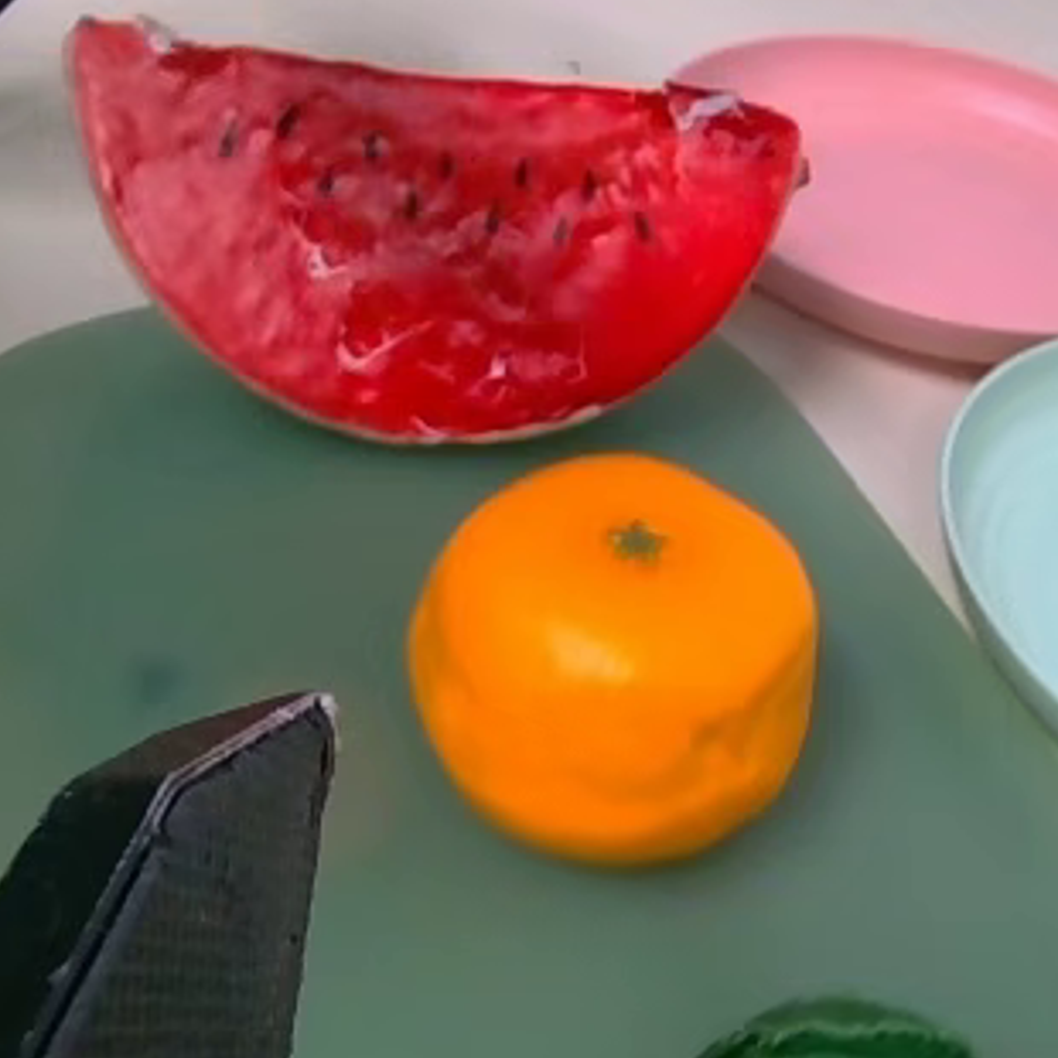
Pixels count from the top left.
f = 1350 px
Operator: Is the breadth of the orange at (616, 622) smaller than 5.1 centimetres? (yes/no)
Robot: no
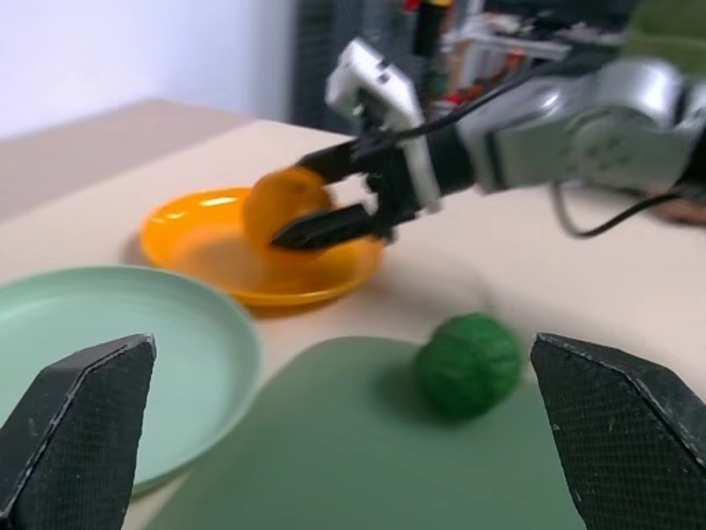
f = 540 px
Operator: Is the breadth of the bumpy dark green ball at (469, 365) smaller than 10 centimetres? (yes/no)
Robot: yes
